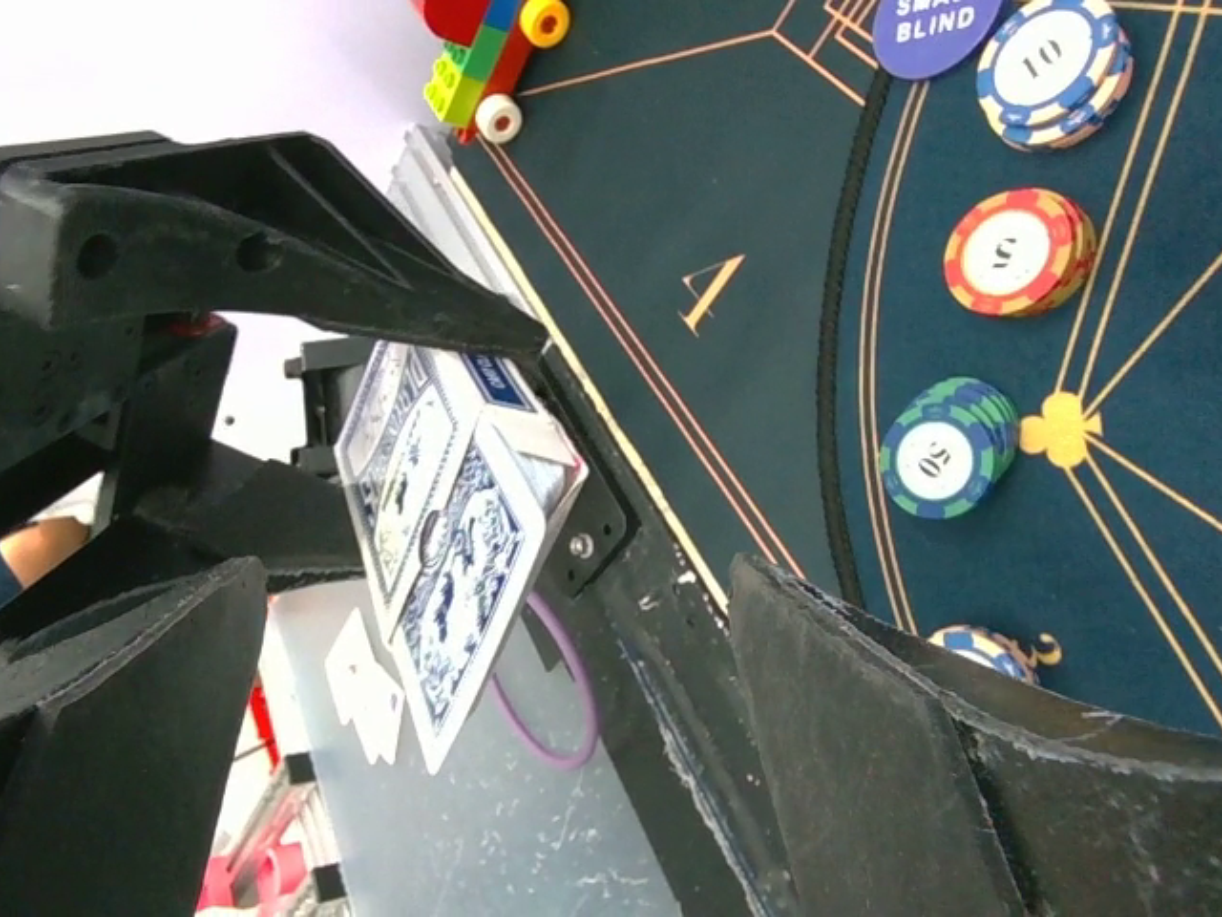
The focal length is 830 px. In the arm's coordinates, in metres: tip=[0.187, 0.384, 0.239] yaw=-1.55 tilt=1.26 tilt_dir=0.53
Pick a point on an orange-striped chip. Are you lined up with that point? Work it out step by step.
Orange-striped chip: pixel (1009, 253)
Going straight down, the gripper lands at: (514, 616)
Gap right in the picture: about 0.008 m
Gap up in the picture: about 0.115 m
Picture right, in the arm's axes = (cos(yaw), sin(yaw)) = (cos(-1.55), sin(-1.55)) = (0.021, -1.000)
Picture up, in the arm's axes = (-sin(yaw), cos(yaw)) = (1.000, 0.021)
Move = gap right * picture right + gap up * picture up = 0.008 * (0.021, -1.000) + 0.115 * (1.000, 0.021) = (0.115, -0.006) m
Goal = tip + move = (0.187, 0.384) + (0.115, -0.006) = (0.302, 0.378) m
Distance to move = sqrt(0.115^2 + (-0.006)^2) = 0.115 m
Lined up (within 0.02 m)? 0.115 >= 0.02, so no
